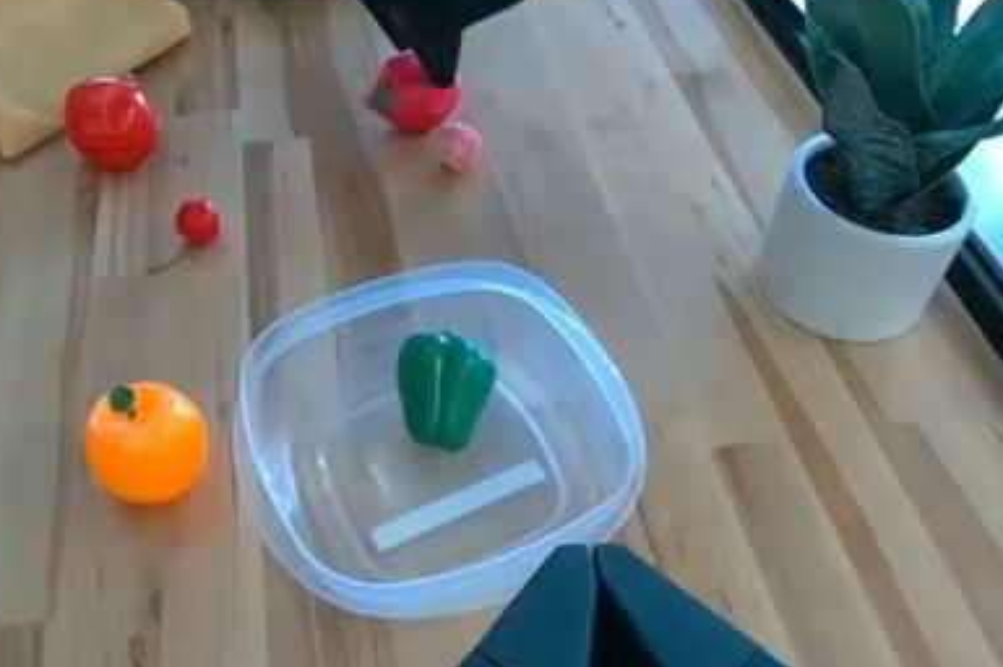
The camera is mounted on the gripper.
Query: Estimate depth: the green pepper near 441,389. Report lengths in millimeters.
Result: 399 millimeters
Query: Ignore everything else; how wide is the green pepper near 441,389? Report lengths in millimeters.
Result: 45 millimeters
